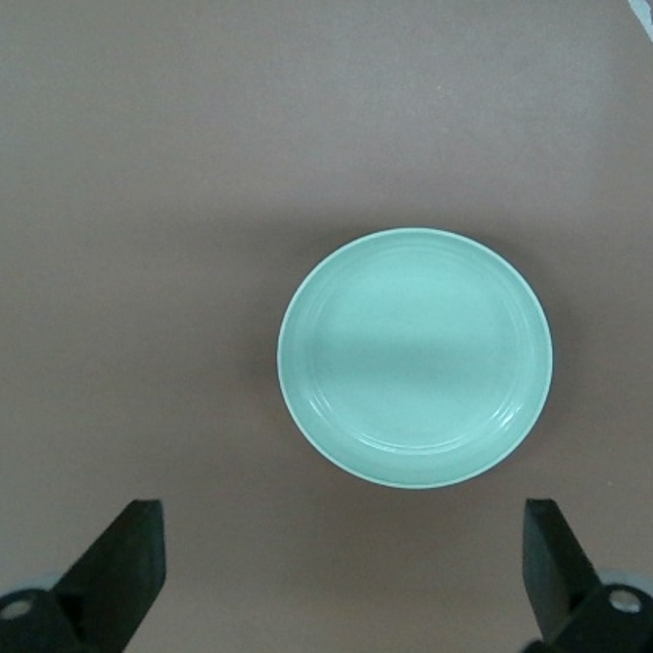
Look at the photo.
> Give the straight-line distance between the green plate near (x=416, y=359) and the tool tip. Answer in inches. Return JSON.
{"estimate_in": 11.7}
